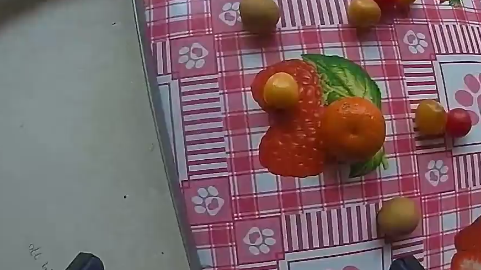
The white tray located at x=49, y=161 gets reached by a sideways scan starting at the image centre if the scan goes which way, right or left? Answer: Left.
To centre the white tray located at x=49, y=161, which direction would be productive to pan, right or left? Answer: Left.
